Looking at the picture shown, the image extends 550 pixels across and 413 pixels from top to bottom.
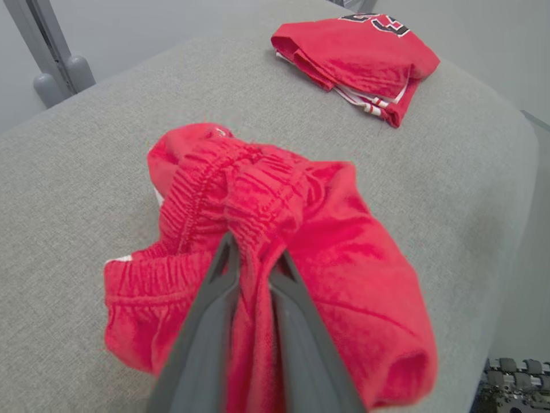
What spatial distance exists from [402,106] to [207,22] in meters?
0.615

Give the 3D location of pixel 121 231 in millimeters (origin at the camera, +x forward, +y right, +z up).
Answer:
(218, -123, -20)

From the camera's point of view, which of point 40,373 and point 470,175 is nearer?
point 40,373

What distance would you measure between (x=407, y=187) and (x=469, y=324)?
13.8 centimetres

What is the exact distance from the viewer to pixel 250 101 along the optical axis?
1.069ft

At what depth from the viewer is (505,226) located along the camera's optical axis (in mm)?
307

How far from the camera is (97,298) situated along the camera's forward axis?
0.189 meters

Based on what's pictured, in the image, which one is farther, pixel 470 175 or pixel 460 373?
pixel 470 175

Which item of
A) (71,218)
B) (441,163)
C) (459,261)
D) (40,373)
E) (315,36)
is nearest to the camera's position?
(40,373)

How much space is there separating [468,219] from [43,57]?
69.8 centimetres

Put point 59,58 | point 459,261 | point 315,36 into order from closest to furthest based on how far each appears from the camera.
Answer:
1. point 459,261
2. point 315,36
3. point 59,58

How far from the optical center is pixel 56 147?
0.259 meters

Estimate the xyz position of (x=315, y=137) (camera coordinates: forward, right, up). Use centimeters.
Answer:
(30.9, 4.4, 7.4)

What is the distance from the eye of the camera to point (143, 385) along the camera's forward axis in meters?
0.167

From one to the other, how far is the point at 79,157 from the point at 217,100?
155 mm

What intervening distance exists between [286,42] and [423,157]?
215mm

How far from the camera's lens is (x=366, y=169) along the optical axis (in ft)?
0.981

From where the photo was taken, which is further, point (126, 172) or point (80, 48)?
point (80, 48)

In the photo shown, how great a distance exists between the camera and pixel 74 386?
160 millimetres

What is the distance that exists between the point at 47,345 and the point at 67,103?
26.6cm

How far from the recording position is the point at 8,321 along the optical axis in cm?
17.1

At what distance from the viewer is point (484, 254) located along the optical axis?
0.285 metres

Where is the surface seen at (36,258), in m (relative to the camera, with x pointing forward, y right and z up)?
(0.196, -0.180, -0.039)
